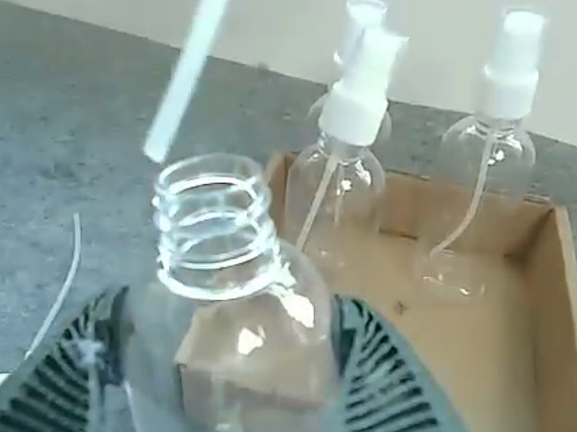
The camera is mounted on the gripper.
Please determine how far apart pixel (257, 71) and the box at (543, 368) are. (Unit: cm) 32.7 cm.
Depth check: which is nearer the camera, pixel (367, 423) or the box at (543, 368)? Pixel (367, 423).
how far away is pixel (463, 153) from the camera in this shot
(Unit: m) 0.279 m.
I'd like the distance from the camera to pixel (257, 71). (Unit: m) 0.510 m.
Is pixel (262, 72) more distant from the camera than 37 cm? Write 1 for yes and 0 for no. 1
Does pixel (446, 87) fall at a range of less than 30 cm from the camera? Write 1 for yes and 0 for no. 0
